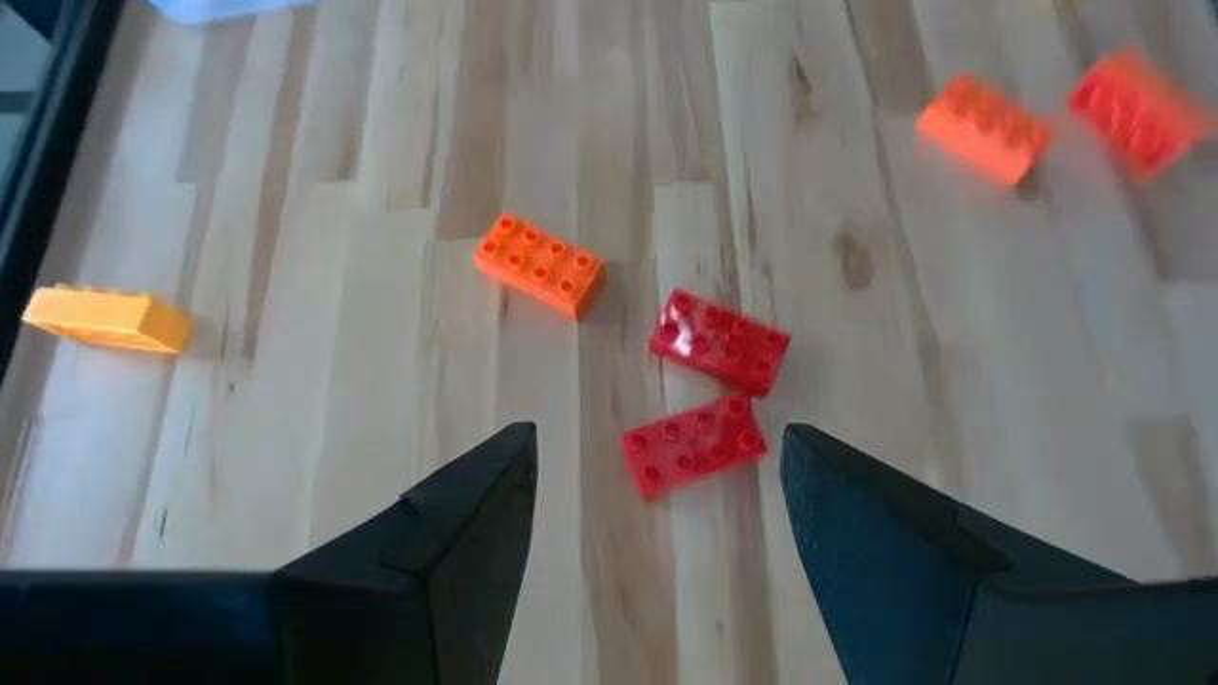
Ignore everything else; how wide is the orange block at pixel (539, 265) (mm)?
Answer:
32 millimeters
Please work out how wide the red block at pixel (705, 335) is. (in mm)
Answer:
32 millimeters
Let me know the depth of the orange brick at pixel (99, 316). (in mm)
Answer:
313 millimeters
